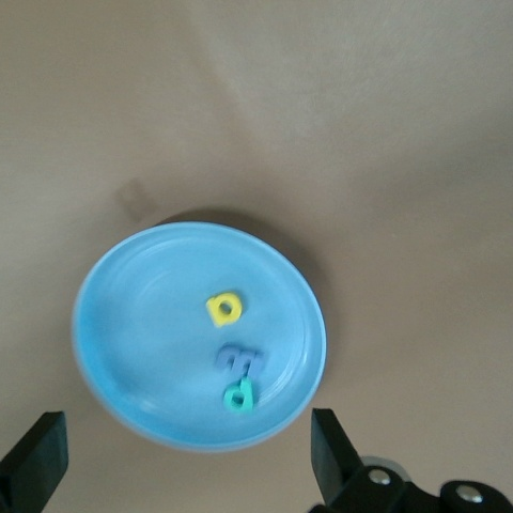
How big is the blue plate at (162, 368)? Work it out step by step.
True span ≈ 19.6 cm
Edge pixels: (74, 336), (325, 336)
Span in the image = 325 - 74 = 251 px
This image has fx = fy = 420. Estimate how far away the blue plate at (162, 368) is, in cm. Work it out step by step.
Distance = focal length × true span / span in the image = 420 × 19.6 / 251 = 32.8 cm
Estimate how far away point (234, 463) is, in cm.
38.4
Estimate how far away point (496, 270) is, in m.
0.303
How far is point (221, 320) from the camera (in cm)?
32.7
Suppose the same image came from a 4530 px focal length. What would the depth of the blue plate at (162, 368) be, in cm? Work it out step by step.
Distance = focal length × true span / span in the image = 4530 × 19.6 / 251 = 353.7 cm
